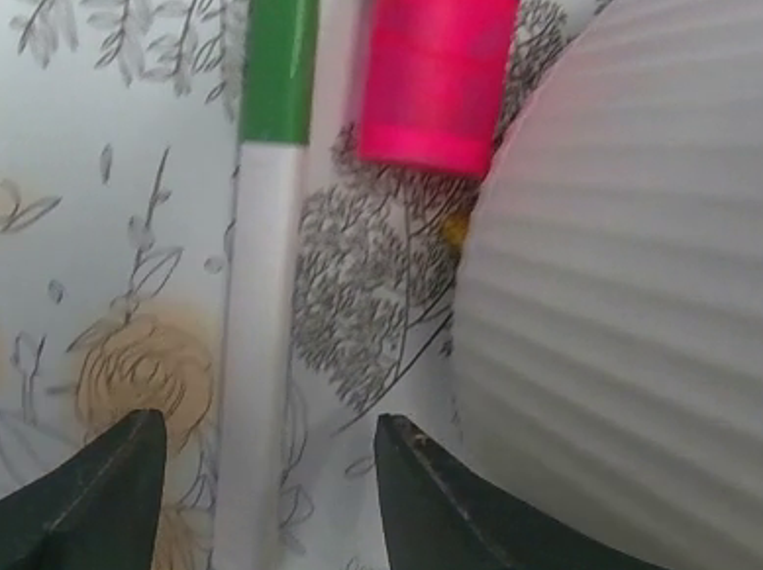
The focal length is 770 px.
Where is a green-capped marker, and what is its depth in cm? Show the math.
Position in the image: (275, 118)
Edges: (229, 283), (292, 288)
Size in pixels = √((292 - 229)² + (288 - 283)²) = 63 px
Actual size ≈ 1.2 cm
Distance = focal length × actual size / size in pixels = 770 × 1.2 / 63 = 14.7 cm
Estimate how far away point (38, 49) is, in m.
0.13
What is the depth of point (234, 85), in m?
0.14
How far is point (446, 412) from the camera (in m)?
0.17
